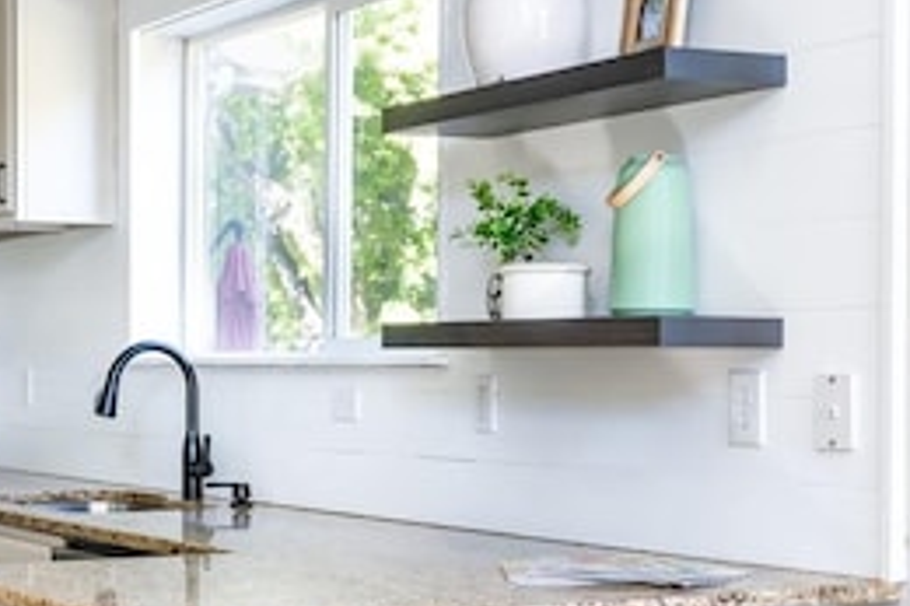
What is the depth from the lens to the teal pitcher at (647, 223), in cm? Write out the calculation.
Edge pixels: (655, 151), (655, 314)
Actual size across the view ≈ 25.8 cm
Size in pixels = 314 − 151 = 163 px
Focal length ≈ 1900 px
Depth = focal length × actual size / size in pixels = 1900 × 25.8 / 163 = 300.7 cm
